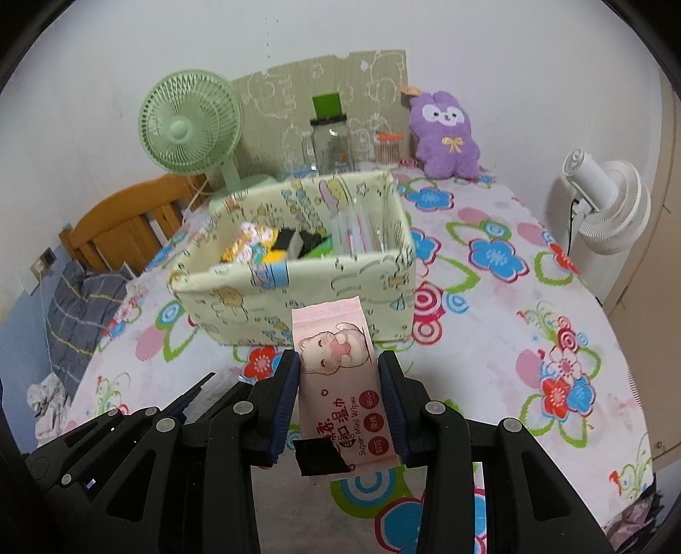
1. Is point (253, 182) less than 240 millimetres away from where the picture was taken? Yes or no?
No
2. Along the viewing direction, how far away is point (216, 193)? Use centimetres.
About 55.6 centimetres
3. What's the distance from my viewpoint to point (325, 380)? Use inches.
About 4.6 inches
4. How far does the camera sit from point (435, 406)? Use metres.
About 0.077 metres
